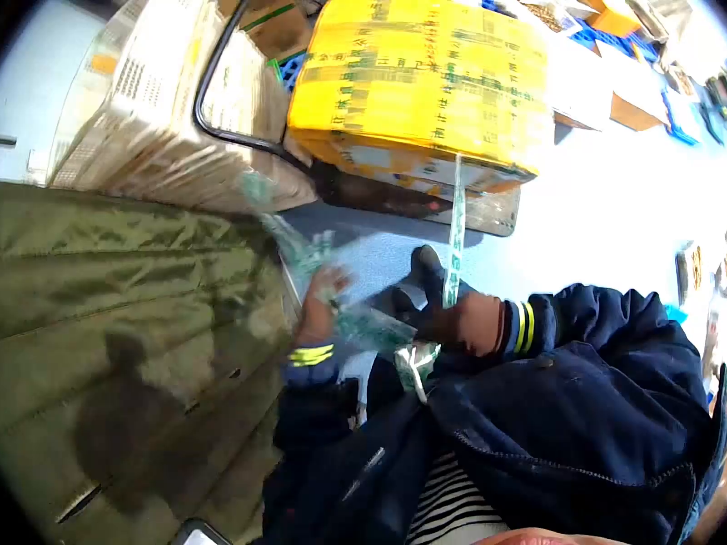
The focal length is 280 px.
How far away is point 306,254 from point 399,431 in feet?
1.055

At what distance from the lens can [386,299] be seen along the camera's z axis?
4.339 feet

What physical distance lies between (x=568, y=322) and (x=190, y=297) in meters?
0.908

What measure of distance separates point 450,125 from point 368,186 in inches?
28.77

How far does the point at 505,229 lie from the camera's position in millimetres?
1093

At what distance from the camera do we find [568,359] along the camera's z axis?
0.194 meters

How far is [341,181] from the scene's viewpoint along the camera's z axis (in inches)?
45.51

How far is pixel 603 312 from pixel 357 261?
115.1 cm

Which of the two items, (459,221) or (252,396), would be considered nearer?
(459,221)

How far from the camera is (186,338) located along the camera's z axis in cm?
65.0

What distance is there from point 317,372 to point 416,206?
95.6 cm

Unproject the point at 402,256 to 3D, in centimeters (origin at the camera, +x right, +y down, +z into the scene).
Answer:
(18.2, -7.6, 130.7)

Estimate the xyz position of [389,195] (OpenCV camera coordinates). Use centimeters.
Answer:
(11.0, -33.4, 117.3)

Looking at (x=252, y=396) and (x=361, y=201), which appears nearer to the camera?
(x=252, y=396)

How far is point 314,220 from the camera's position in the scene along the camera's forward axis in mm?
1282

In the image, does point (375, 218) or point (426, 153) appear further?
point (375, 218)

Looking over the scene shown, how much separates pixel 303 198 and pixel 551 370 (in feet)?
3.460

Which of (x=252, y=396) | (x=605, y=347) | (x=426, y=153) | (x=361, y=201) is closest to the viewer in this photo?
(x=605, y=347)

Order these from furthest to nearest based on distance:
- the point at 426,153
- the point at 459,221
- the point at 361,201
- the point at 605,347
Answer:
1. the point at 361,201
2. the point at 426,153
3. the point at 459,221
4. the point at 605,347

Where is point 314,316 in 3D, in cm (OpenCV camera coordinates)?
(-7.9, 7.1, 44.4)

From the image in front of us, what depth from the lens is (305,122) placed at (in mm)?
492

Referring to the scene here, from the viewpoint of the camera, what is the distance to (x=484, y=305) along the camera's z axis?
0.315 m

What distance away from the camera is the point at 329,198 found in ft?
3.931
